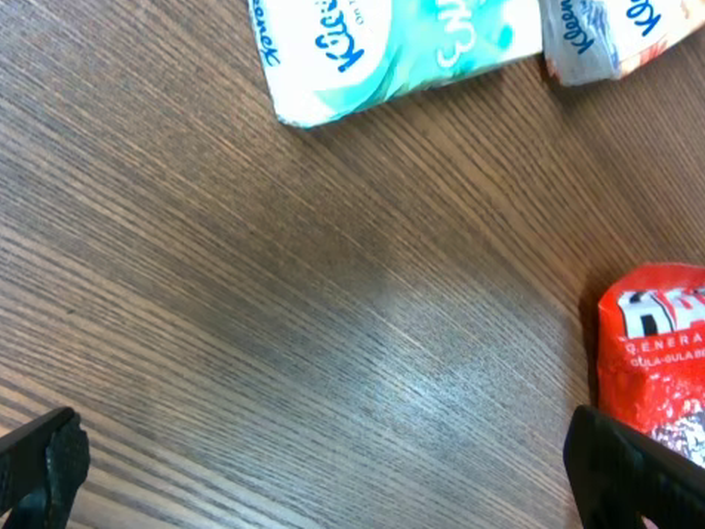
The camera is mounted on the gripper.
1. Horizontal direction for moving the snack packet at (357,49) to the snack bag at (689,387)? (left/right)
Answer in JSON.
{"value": "right"}
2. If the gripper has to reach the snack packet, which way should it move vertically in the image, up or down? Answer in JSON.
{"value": "up"}
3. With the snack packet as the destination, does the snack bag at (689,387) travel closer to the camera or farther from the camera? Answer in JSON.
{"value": "closer"}
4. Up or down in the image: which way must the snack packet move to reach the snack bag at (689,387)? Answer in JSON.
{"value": "down"}
